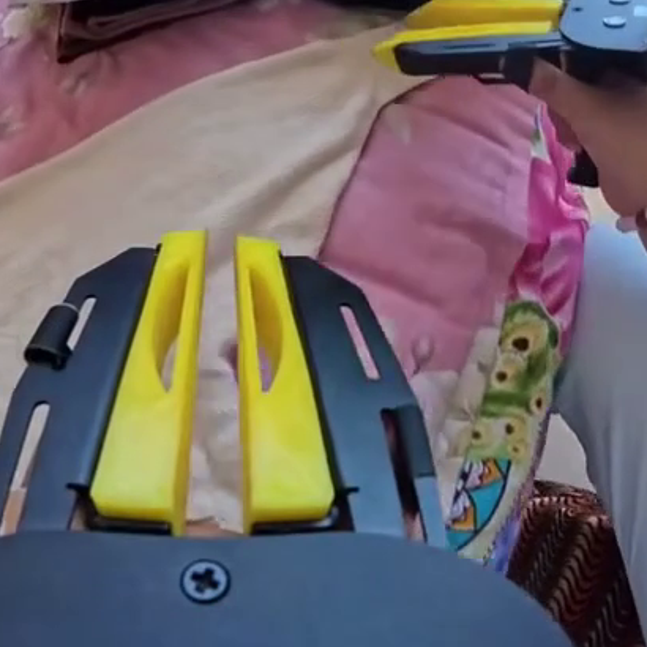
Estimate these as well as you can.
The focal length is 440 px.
Depth to pixel [24, 292], please. (in centimetres) Round it. Answer in JSON.
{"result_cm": 35}

Which lies at the greater depth: pixel [418, 324] or pixel [139, 60]? Answer in JSON.
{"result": "pixel [139, 60]"}

Which lies at the greater depth: pixel [114, 442] or pixel [3, 235]? Answer in JSON.
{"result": "pixel [3, 235]"}

From this vantage point, how far off is pixel [103, 163], in centimetres? Round it. Answer in JSON.
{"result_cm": 38}

Say the depth of pixel [474, 384]. (in centimetres) Round it. Answer in JSON.
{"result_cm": 36}

Estimate the real-world distance between pixel [24, 292] and pixel [139, 60]. (in centimetres) Round it. Answer in JSON.
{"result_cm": 29}

